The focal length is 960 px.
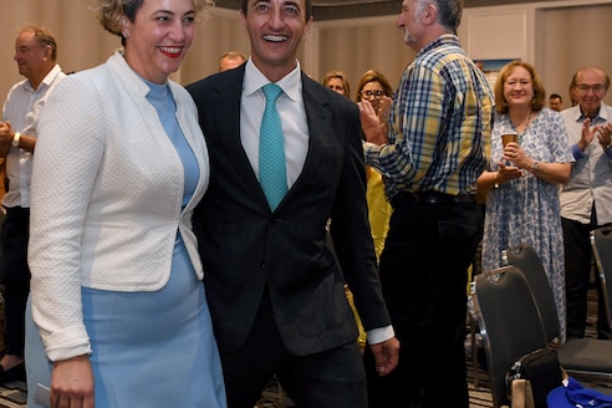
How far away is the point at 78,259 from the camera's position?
2.01 m

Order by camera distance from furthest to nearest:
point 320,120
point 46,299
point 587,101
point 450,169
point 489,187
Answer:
point 587,101 > point 489,187 > point 450,169 > point 320,120 > point 46,299

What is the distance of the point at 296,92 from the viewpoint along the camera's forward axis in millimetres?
2439

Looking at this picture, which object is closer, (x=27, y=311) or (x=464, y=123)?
(x=27, y=311)

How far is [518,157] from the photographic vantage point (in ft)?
14.3

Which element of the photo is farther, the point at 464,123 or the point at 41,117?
the point at 464,123

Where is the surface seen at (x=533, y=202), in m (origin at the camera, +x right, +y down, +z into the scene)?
(1.15, -0.01, 4.79)

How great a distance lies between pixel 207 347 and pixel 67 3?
11.3 metres

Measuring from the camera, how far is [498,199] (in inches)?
191

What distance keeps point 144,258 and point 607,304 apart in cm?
285

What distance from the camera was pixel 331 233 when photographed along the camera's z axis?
8.62 ft

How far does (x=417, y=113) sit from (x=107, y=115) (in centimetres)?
135

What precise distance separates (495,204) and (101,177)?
314 centimetres

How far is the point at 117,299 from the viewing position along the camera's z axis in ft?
6.81

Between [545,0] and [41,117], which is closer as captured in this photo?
[41,117]

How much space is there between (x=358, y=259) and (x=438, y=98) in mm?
802

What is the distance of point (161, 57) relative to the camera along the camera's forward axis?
2.15 metres

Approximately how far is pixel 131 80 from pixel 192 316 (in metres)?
0.55

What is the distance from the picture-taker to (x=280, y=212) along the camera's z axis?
2313 millimetres

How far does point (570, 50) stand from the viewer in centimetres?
1344

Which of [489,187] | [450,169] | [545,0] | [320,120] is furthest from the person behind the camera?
[545,0]

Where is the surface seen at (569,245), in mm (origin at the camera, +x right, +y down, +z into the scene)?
(1732, 275, 6234)

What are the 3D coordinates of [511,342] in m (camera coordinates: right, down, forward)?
(0.70, 0.47, 3.23)
